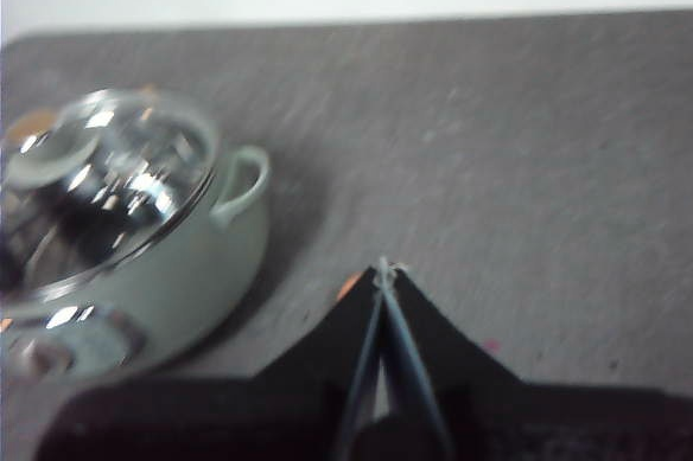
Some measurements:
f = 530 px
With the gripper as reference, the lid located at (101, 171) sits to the left.
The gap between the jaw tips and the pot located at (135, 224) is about 44.7cm.
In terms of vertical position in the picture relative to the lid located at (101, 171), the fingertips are further down.
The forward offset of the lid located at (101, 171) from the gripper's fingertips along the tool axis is 33.8cm.
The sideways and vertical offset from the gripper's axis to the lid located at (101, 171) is 25.8cm to the left and 10.0cm down.
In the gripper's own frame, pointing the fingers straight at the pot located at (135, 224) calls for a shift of 23.9cm to the left and 15.6cm down.
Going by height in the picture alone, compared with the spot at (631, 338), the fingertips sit higher.
